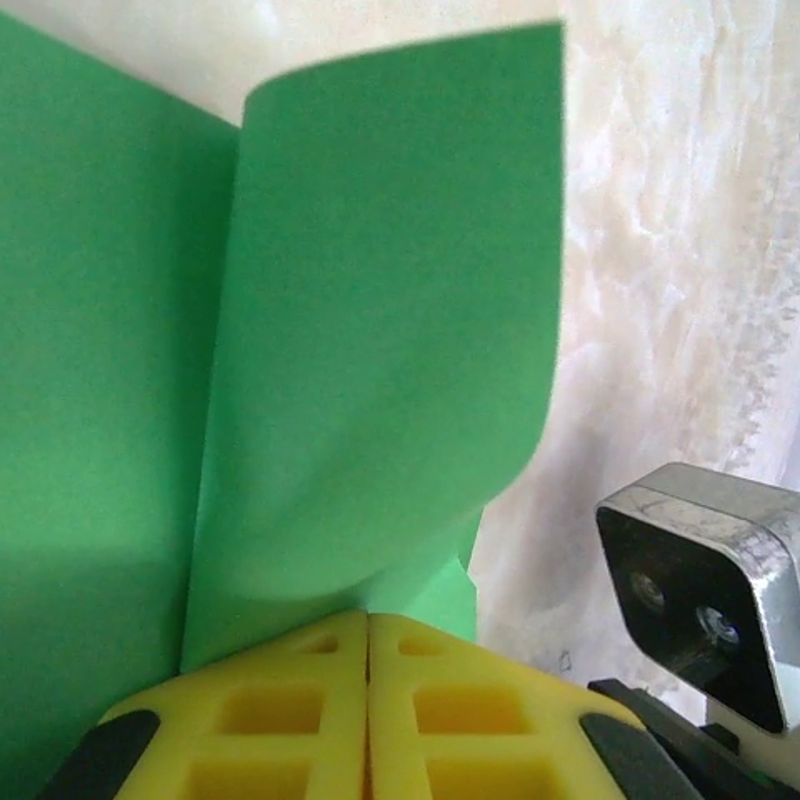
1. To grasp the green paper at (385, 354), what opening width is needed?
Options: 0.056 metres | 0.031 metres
0.031 metres
